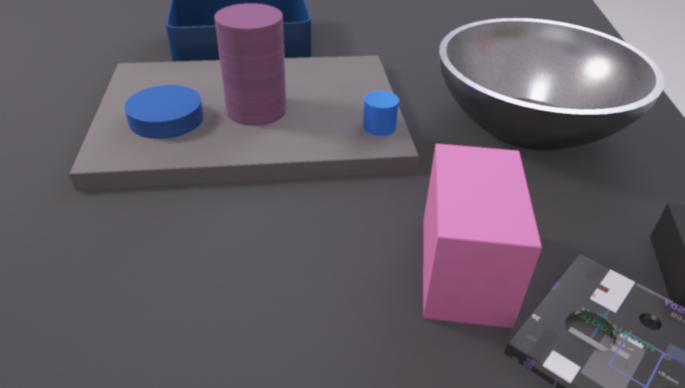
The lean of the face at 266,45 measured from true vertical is 0 deg.
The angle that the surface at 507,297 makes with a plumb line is 0 deg.
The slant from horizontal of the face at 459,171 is 0 deg.
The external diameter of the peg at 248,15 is 4cm.
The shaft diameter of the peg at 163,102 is 5cm.
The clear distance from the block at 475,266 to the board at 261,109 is 5cm.
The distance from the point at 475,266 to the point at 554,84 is 24cm.
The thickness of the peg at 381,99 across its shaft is 2cm.
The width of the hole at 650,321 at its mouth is 1cm.
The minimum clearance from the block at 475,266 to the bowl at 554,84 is 5cm.
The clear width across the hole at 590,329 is 2cm.
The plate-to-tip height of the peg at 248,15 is 7cm.
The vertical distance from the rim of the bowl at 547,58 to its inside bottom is 5cm.
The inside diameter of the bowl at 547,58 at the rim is 13cm.
